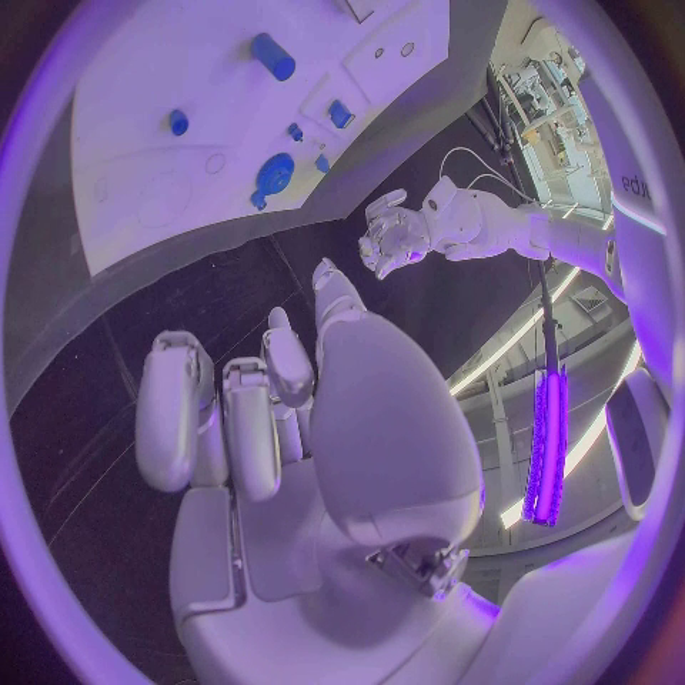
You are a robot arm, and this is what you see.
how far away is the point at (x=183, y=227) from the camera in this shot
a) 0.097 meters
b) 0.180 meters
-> b) 0.180 meters
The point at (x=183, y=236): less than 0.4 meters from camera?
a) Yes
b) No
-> a) Yes
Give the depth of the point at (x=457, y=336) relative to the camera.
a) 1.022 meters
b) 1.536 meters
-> a) 1.022 meters
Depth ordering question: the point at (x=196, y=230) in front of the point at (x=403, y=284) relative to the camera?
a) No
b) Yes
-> b) Yes
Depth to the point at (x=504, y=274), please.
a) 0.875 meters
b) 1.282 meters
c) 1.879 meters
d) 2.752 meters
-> a) 0.875 meters
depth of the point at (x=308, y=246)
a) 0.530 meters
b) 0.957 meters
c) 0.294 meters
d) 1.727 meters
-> b) 0.957 meters
